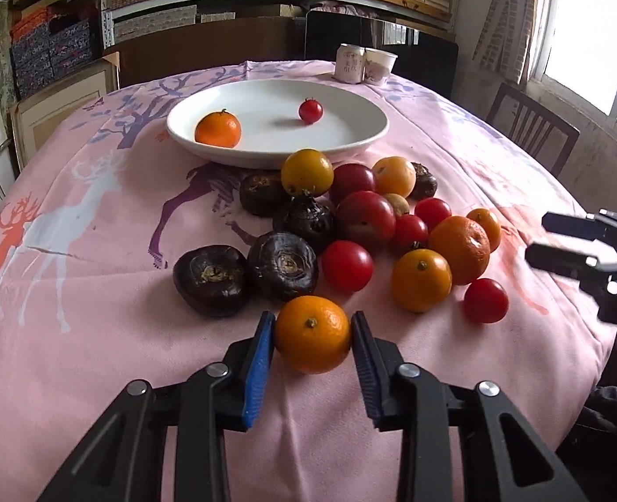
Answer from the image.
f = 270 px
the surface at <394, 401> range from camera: 0.065 m.
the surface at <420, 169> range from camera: 0.234 m.
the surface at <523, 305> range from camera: 0.154 m.
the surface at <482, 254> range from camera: 0.146 m.
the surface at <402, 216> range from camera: 0.181 m.
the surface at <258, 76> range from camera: 0.490 m.
